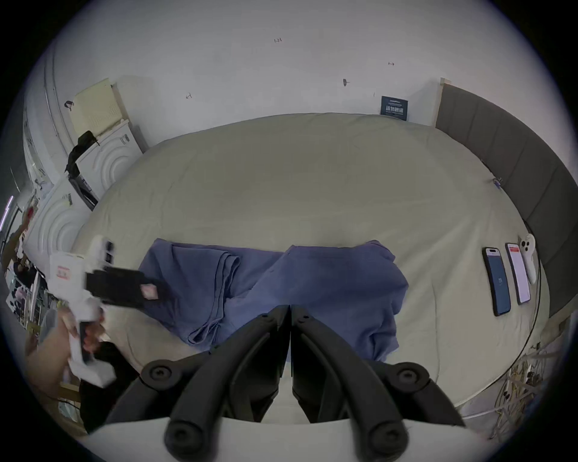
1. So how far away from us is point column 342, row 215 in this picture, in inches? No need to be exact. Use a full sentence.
Measured from the camera, point column 342, row 215 is 12 in away.
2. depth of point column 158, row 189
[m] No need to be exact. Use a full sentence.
Along the camera's viewing axis, point column 158, row 189 is 0.47 m out.
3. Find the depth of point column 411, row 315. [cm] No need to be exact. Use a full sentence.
Seen from the camera, point column 411, row 315 lies at a depth of 18 cm.
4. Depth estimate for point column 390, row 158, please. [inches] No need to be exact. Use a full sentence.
The depth of point column 390, row 158 is 16 in.
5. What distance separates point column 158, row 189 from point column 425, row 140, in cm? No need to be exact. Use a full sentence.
The 3D distance between point column 158, row 189 and point column 425, row 140 comes to 103 cm.
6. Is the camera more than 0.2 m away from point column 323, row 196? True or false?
True
